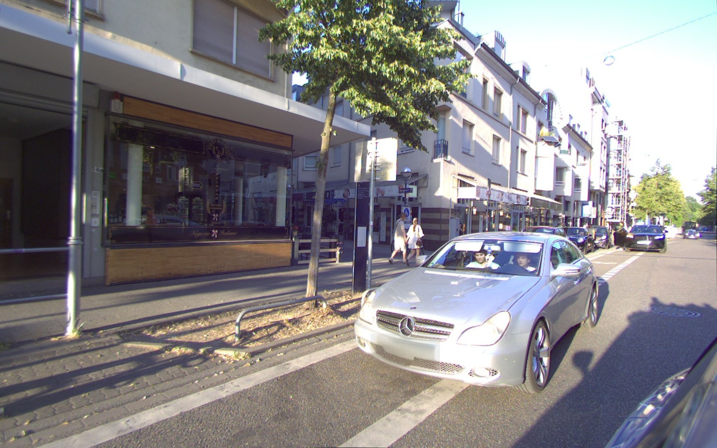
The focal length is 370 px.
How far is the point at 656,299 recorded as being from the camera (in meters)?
7.25

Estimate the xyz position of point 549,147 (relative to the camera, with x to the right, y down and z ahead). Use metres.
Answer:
(14.93, -5.32, 28.27)

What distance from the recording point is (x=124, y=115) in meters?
7.32

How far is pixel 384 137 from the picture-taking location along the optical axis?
6.78 meters

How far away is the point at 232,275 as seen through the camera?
8.78 meters

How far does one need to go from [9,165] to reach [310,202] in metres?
20.2

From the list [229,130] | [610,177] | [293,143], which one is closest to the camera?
[229,130]

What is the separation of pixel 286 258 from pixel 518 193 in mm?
15805

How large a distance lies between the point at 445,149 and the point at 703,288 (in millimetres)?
11109

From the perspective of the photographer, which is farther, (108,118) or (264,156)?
(264,156)

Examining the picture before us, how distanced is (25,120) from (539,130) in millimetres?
29519

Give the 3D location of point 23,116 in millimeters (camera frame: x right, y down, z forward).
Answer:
(-6903, -2078, 7742)

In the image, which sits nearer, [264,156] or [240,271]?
[240,271]

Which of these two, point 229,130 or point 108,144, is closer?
point 108,144

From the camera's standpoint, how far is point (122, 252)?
735cm

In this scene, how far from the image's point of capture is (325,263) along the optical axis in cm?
1132

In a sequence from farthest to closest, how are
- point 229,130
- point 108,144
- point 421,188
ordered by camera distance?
point 421,188, point 229,130, point 108,144

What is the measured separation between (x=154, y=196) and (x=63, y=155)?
11.8m

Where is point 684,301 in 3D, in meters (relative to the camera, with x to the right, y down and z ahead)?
(6.30, 1.50, 7.06)

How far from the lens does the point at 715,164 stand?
196 feet

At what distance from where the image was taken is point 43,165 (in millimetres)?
9438

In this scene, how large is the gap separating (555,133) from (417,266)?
2853 centimetres

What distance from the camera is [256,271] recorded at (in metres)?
9.39
